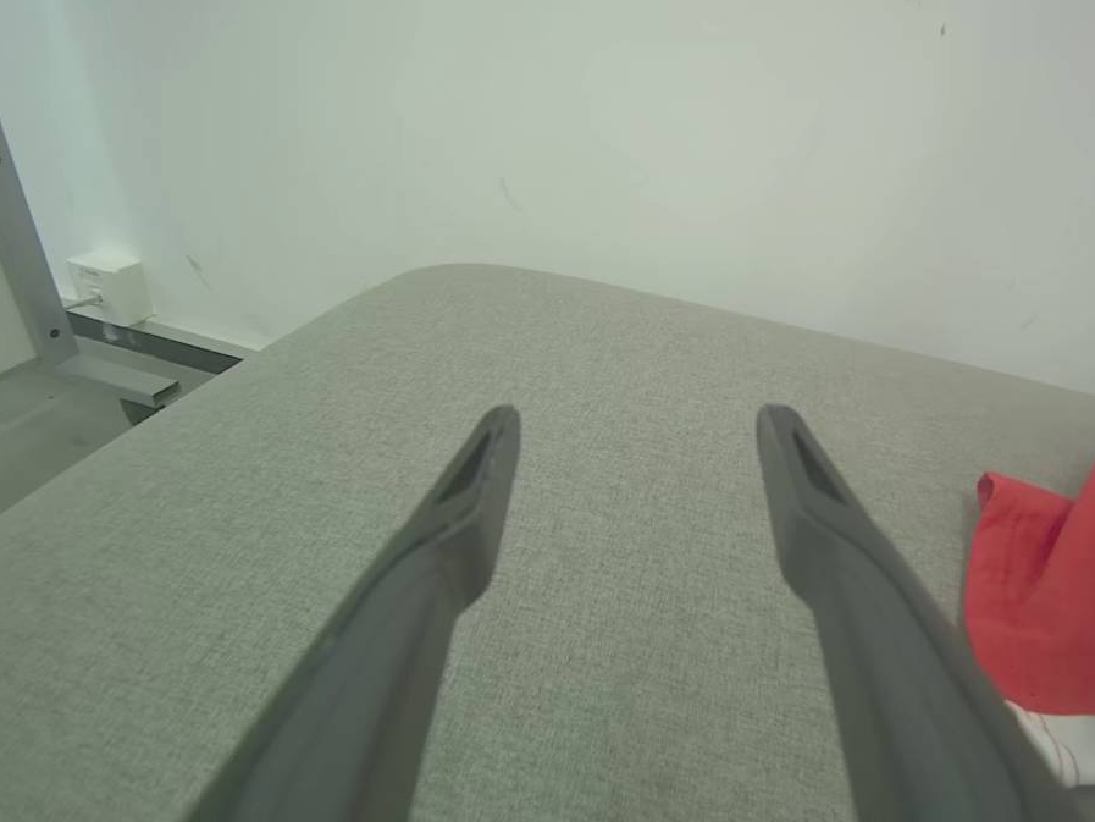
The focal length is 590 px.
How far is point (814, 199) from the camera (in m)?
0.614
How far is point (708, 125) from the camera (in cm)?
60.3
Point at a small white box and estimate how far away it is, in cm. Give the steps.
Pixel: (106, 274)
Endpoints: (101, 252), (120, 326)
Size in pixels = √((120 − 101)² + (326 − 252)²) = 76 px
Physical size ≈ 10.8 cm
Depth = focal length × physical size ÷ size in pixels = 590 × 10.8 ÷ 76 = 83.8 cm
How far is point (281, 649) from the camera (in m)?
0.202
